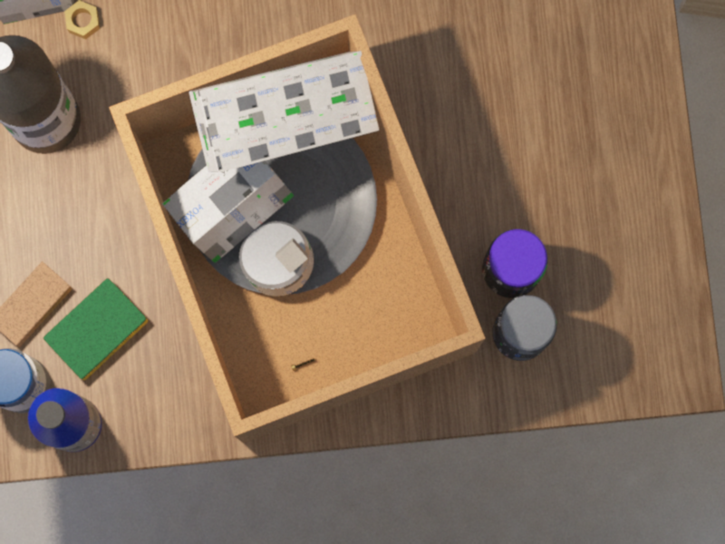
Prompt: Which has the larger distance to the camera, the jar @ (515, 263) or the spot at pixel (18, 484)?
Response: The spot at pixel (18, 484)

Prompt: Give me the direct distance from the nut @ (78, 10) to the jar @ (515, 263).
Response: 2.0 ft

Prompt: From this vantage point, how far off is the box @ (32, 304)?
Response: 7.5 ft

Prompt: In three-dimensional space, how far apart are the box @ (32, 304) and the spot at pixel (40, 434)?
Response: 0.7 ft

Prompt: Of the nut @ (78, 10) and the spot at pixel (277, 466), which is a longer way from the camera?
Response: The spot at pixel (277, 466)

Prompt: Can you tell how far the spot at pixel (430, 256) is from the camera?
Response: 7.4 ft

